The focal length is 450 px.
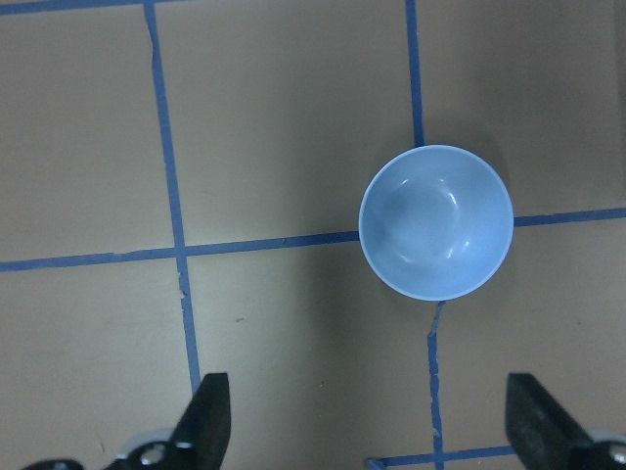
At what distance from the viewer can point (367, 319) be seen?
1.498ft

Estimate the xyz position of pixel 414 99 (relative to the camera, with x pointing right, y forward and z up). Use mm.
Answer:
(95, 434, 132)

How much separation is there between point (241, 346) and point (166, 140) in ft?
0.70

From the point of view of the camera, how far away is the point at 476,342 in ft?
1.51

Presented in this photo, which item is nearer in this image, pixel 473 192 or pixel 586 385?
pixel 473 192

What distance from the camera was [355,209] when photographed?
0.45m

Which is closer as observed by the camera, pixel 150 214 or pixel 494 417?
pixel 150 214

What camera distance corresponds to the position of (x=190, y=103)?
1.411 feet

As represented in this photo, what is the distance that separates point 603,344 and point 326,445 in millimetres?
303

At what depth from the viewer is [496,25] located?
0.43 metres

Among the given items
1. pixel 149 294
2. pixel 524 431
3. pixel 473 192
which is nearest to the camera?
pixel 524 431

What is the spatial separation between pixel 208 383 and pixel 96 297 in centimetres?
35.8

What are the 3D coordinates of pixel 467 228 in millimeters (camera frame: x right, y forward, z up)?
(144, 432, 8)

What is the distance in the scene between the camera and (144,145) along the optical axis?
434mm

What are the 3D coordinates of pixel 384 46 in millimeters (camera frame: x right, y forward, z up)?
(65, 428, 180)

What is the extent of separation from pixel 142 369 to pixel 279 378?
13.8cm

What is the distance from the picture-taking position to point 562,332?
0.46 meters

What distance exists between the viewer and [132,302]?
44.9cm

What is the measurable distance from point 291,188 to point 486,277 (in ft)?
0.64

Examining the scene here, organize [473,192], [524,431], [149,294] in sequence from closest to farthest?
[524,431] → [473,192] → [149,294]

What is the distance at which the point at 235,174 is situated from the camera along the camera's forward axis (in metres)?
0.44

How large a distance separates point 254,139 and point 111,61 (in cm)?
15.2
